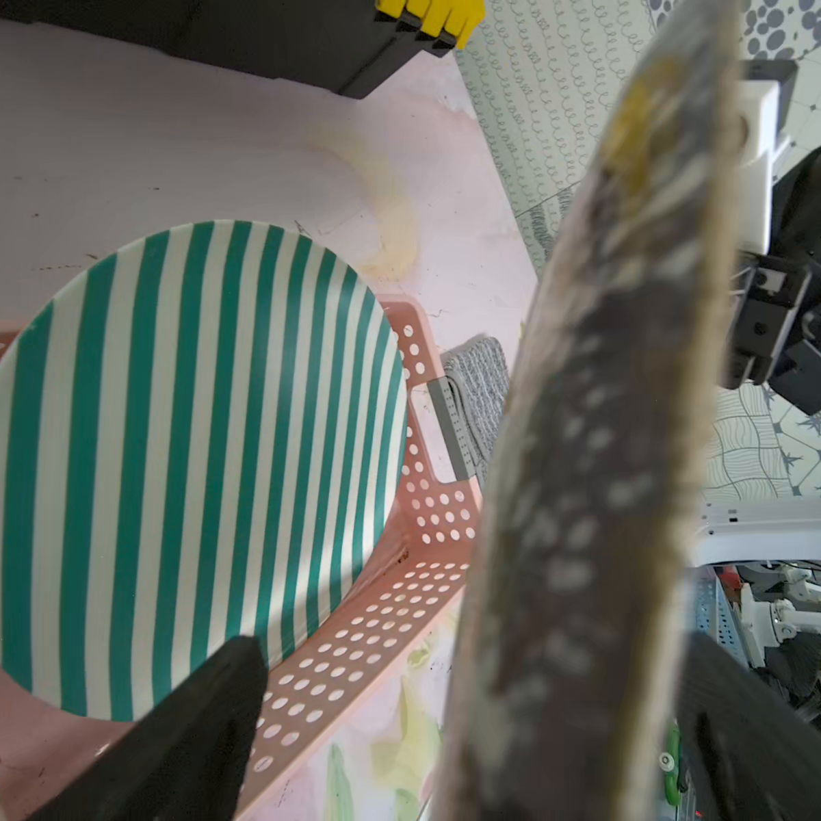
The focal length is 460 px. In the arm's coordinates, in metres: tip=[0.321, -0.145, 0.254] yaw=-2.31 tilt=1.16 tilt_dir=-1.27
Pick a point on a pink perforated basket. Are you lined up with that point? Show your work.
Pink perforated basket: at (40, 745)
Going straight down, the gripper lands at: (137, 645)
Gap right in the picture ≈ -0.020 m
Gap up in the picture ≈ -0.037 m
Picture right, in the arm's axes = (cos(yaw), sin(yaw)) = (cos(-2.31), sin(-2.31)) = (-0.674, -0.739)
Picture up, in the arm's axes = (-sin(yaw), cos(yaw)) = (0.739, -0.674)
Move = gap right × picture right + gap up × picture up = -0.020 × (-0.674, -0.739) + (-0.037) × (0.739, -0.674) = (-0.014, 0.040) m
New position = tip + move = (0.321, -0.145) + (-0.014, 0.040) = (0.307, -0.105) m
Distance to move = √((-0.014)² + 0.040²) = 0.042 m
Lined up (within 0.02 m)? 0.042 ≥ 0.02, so no
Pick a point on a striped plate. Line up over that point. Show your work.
Striped plate: at (182, 451)
Going straight down, the gripper lands at: (137, 645)
Gap right in the picture ≈ -0.011 m (measured parallel to the ground, though from here the point appears right of the landing spot)
Gap up in the picture ≈ 0.079 m
Picture right, in the arm's axes = (cos(yaw), sin(yaw)) = (cos(-2.31), sin(-2.31)) = (-0.674, -0.739)
Picture up, in the arm's axes = (-sin(yaw), cos(yaw)) = (0.739, -0.674)
Move = gap right × picture right + gap up × picture up = -0.011 × (-0.674, -0.739) + 0.079 × (0.739, -0.674) = (0.066, -0.045) m
New position = tip + move = (0.321, -0.145) + (0.066, -0.045) = (0.387, -0.190) m
Distance to move = √(0.066² + (-0.045)²) = 0.080 m
Lined up already (within 0.02 m)? 0.080 ≥ 0.02, so no
